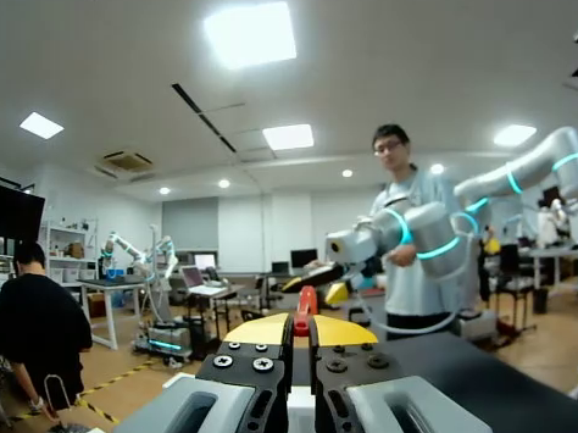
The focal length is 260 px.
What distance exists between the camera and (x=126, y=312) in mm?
3893

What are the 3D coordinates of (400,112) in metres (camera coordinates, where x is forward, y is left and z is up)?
(2.656, -1.299, 1.212)

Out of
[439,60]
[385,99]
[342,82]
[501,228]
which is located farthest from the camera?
[501,228]

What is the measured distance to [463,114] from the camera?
250.1 centimetres

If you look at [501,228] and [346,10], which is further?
[501,228]

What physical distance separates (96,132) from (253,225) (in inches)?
131.45

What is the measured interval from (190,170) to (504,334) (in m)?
4.960

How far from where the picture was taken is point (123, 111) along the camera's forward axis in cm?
224.7

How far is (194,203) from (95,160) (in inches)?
94.88

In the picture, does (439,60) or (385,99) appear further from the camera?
(385,99)

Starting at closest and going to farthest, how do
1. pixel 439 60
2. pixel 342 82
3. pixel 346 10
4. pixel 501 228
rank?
pixel 346 10 < pixel 439 60 < pixel 342 82 < pixel 501 228

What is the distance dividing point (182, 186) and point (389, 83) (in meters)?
3.978

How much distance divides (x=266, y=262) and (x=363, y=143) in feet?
9.338

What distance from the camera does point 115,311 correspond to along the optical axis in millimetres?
3804

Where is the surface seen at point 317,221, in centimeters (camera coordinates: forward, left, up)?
(500.7, -55.5, -9.7)

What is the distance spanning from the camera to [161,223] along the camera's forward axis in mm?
5428

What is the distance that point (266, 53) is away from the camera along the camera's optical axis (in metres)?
1.660

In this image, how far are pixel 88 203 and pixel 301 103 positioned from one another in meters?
4.210

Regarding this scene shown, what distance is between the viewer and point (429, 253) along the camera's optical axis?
546 mm

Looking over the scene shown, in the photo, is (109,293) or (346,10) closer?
(346,10)

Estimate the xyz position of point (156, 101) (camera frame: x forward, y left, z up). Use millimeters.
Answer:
(2216, 1377, 1151)

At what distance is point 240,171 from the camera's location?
417.7 cm

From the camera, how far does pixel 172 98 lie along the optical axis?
87.04 inches
